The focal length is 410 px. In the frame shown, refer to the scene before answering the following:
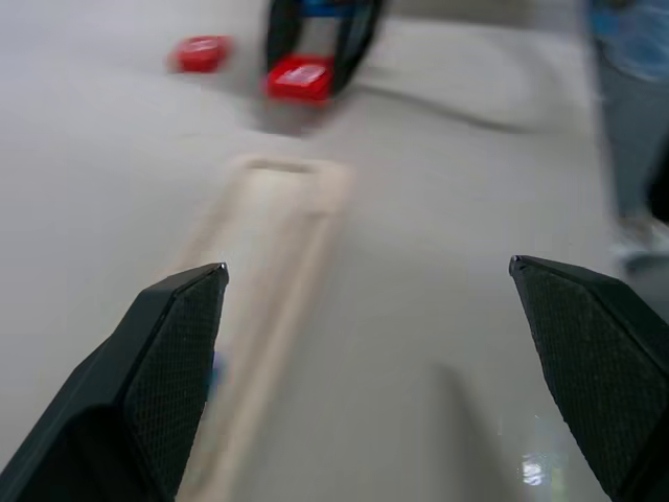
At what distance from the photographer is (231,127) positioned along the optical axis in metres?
0.225

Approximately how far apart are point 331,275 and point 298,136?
3.60 inches

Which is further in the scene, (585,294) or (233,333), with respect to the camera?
(233,333)

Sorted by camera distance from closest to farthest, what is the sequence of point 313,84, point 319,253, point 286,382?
point 286,382
point 319,253
point 313,84

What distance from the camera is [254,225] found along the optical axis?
0.570ft

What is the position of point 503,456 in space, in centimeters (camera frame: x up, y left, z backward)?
(-5.7, -4.7, -11.3)

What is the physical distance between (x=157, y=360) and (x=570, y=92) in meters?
0.242

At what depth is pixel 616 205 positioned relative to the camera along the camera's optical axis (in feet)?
0.555

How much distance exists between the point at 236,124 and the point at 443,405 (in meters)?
0.176

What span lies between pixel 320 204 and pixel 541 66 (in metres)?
0.165

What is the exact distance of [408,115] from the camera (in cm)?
21.6

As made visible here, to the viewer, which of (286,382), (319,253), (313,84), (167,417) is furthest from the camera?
(313,84)

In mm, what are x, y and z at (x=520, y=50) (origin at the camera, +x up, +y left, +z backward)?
(123, -113, -249)

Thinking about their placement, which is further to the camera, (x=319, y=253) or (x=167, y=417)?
(x=319, y=253)

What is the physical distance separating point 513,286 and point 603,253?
0.042m

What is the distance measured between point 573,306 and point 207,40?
0.277 meters

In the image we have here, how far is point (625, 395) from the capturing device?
6.2cm

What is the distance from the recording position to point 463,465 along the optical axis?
113 mm

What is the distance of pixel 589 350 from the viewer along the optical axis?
71mm

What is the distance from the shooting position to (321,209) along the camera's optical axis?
0.175 meters

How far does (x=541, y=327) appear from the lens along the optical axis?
0.088m

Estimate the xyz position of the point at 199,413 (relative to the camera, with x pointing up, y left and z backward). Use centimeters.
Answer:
(-3.2, 2.7, -8.1)

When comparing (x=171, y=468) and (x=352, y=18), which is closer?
(x=171, y=468)
